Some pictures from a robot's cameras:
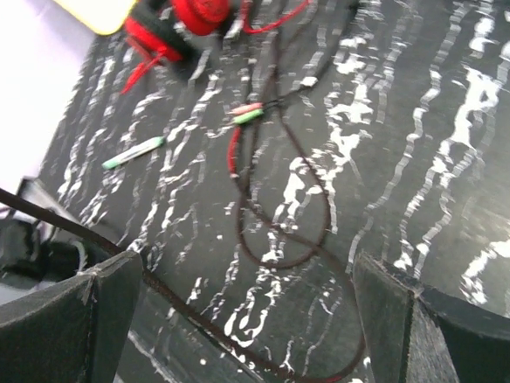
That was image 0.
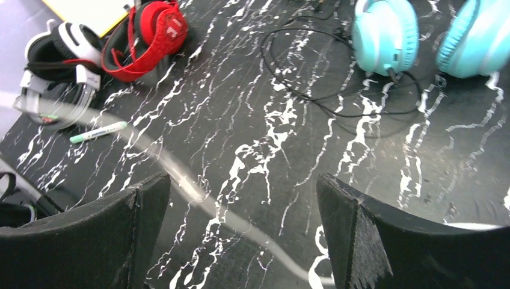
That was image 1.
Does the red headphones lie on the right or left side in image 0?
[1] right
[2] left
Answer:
2
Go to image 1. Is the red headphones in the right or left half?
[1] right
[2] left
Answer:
2
